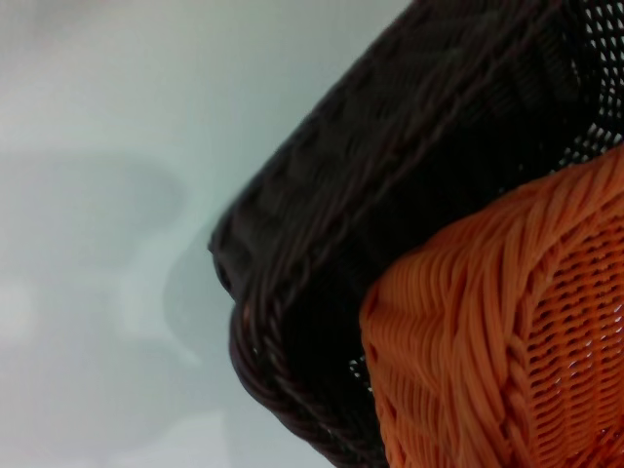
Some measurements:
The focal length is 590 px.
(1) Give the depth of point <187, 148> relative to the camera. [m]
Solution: approximately 0.258 meters
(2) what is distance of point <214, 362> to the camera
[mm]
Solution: approximately 295 millimeters
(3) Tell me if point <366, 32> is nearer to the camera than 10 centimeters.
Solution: no
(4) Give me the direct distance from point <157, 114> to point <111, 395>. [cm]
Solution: approximately 13.1 centimeters
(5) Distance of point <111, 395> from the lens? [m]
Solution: approximately 0.275 meters
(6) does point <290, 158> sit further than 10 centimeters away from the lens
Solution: yes
